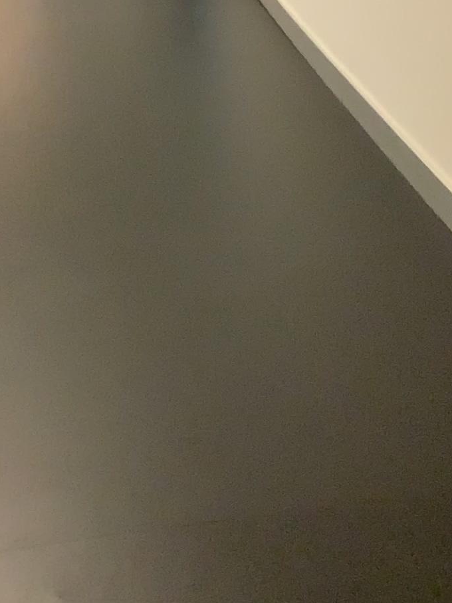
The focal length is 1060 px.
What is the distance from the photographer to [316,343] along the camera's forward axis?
1762mm

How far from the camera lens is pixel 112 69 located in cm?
305

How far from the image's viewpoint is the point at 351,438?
1.54m

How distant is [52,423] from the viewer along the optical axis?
159 cm

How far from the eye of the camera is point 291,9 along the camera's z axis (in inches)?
128

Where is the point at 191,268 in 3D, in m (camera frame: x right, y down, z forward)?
(-0.06, -0.06, 1.99)

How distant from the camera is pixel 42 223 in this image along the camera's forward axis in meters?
2.17

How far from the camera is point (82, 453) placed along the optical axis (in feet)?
5.01

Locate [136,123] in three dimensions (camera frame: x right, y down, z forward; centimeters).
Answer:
(-23, -45, 265)

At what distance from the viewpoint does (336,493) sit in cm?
144

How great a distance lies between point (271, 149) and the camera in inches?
98.0
